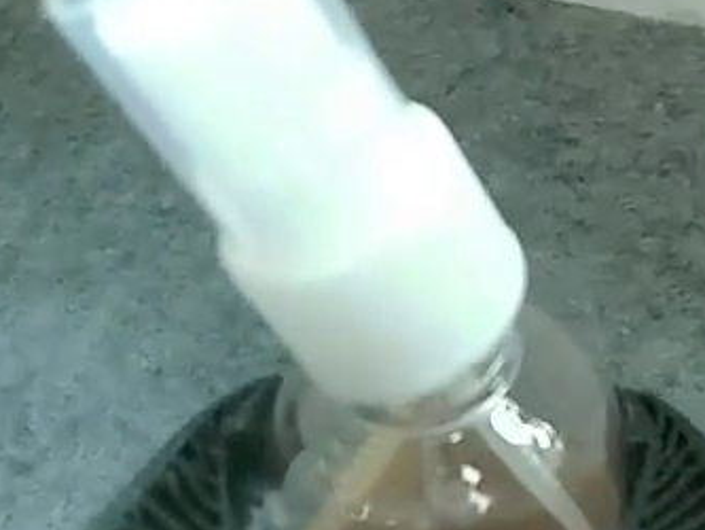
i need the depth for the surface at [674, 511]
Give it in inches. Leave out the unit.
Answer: 3.6
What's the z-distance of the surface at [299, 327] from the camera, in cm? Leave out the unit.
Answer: 7.7
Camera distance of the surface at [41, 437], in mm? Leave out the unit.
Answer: 220
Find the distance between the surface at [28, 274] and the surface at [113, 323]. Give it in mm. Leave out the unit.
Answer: 31
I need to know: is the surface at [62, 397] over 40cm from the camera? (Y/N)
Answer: N
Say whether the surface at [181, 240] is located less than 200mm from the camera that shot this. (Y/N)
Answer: N
